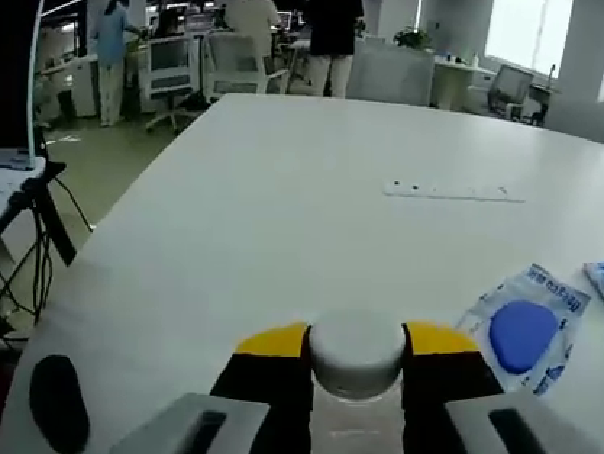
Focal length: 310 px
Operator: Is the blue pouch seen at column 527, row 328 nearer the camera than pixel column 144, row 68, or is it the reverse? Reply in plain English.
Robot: That's the blue pouch seen at column 527, row 328.
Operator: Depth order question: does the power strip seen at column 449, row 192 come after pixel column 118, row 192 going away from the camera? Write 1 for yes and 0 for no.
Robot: 0
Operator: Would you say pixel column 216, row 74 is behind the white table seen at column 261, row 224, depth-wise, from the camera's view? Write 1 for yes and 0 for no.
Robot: 1
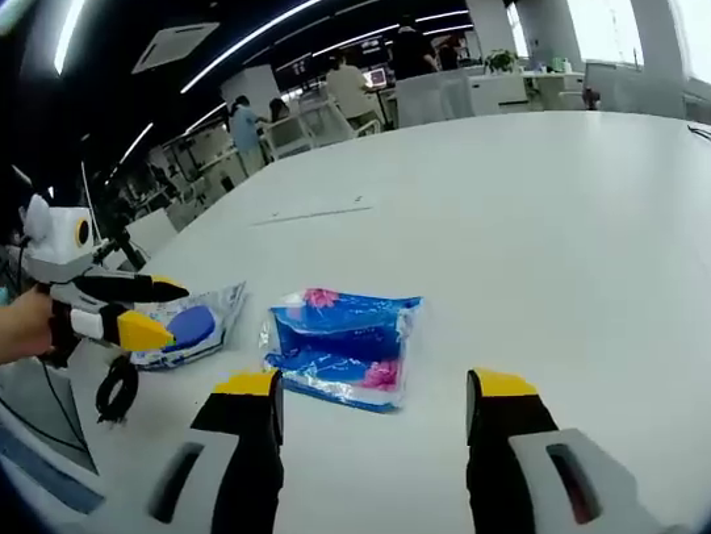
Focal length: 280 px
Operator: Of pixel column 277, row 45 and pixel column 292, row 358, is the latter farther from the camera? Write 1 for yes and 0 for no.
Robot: 0
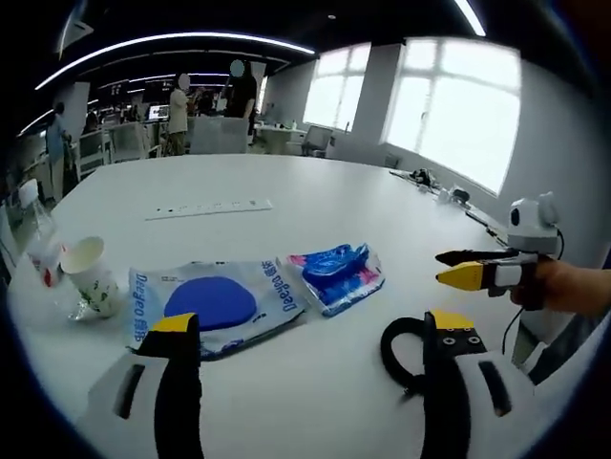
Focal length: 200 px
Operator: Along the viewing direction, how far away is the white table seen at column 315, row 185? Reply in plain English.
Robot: About 66 cm from the camera.
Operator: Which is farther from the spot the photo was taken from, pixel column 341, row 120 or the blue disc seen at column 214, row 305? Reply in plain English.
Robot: Pixel column 341, row 120, it's more distant.
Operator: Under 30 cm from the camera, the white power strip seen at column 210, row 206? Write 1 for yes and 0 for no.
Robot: 0
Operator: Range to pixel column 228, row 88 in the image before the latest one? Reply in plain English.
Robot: It's 459 cm away.
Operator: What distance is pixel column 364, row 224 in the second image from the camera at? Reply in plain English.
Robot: 41 cm from the camera.
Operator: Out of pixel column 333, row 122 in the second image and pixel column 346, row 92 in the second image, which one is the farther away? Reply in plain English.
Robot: Pixel column 346, row 92 in the second image is deeper.
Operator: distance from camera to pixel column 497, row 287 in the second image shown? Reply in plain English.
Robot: Around 23 cm.
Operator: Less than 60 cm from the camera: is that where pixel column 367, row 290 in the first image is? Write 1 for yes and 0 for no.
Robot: 1
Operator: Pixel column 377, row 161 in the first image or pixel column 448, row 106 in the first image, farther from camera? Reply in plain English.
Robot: Pixel column 448, row 106 in the first image is the more distant one.
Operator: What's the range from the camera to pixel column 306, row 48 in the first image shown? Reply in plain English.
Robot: Looks like 277 cm.
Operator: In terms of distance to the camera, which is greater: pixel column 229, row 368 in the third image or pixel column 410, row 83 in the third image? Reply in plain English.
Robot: Pixel column 410, row 83 in the third image sits farther back.
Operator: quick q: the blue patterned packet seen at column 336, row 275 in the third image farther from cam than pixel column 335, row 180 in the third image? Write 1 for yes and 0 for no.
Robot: 0
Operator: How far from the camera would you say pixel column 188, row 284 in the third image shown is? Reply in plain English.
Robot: About 21 cm.
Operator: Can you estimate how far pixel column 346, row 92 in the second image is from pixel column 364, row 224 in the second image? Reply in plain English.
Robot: Best guess: 277 cm.
